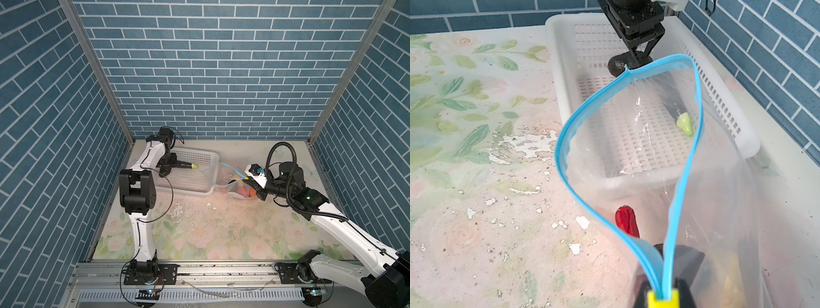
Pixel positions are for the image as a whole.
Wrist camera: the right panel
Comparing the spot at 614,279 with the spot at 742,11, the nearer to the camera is the spot at 614,279.
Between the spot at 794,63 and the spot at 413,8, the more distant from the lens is the spot at 413,8.
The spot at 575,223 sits 14.4 inches from the camera.
